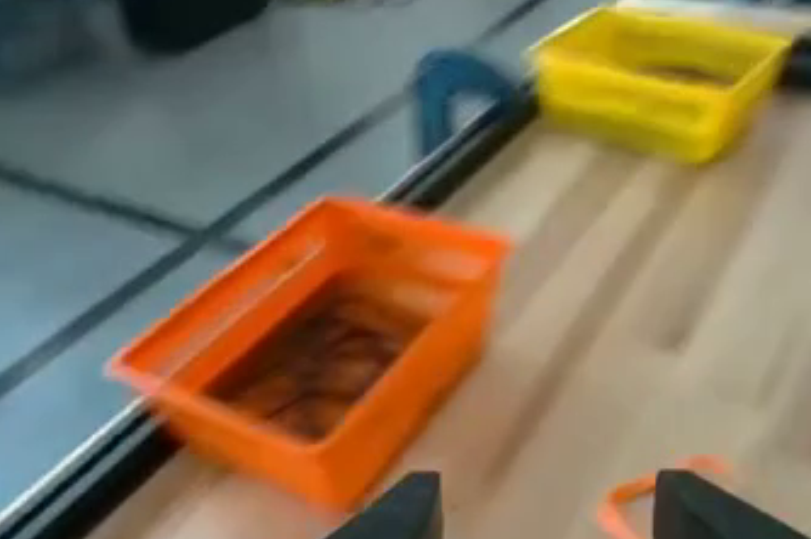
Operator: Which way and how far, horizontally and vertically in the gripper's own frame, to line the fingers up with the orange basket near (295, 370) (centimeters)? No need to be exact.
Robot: left by 10 cm and down by 7 cm
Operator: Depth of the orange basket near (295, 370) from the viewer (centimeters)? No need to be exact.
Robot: 38 cm
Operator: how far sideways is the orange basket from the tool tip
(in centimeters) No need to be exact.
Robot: left by 10 cm
